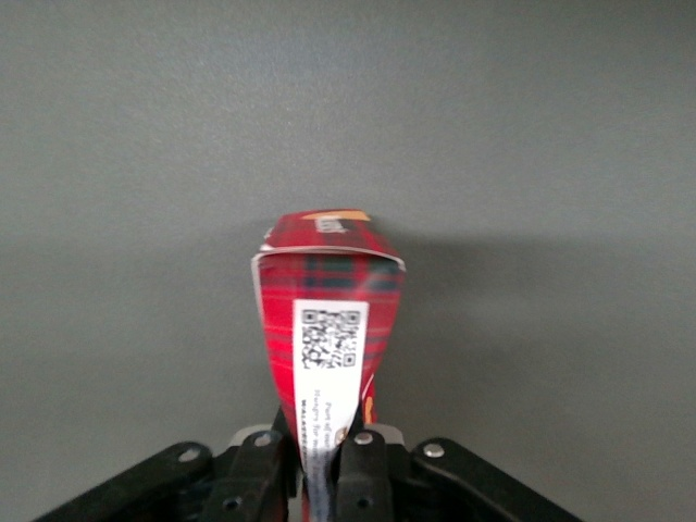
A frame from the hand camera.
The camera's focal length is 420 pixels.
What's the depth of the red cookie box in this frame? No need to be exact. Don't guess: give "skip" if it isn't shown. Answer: ~12 cm
